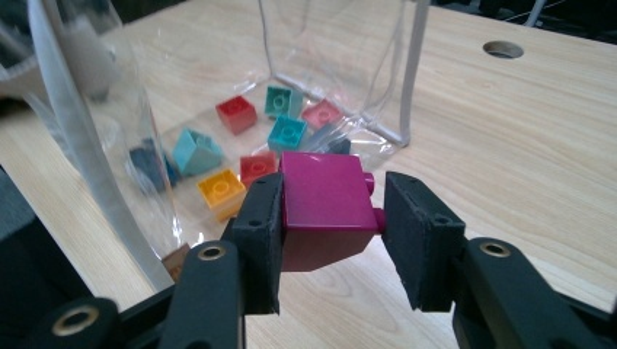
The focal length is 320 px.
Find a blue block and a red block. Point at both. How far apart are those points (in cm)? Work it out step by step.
Blue block: pixel (198, 153), depth: about 28.9 cm
Red block: pixel (236, 112), depth: about 33.0 cm
Gap across the image: about 5.2 cm
Depth gap = 33.0 - 28.9 = 4.1 cm
Distance = sqrt(gap across the image^2 + depth gap^2) = sqrt(5.2^2 + 4.1^2) = 6.6 cm
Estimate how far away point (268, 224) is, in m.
0.072
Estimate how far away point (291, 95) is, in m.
0.328
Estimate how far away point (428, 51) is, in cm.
42.6
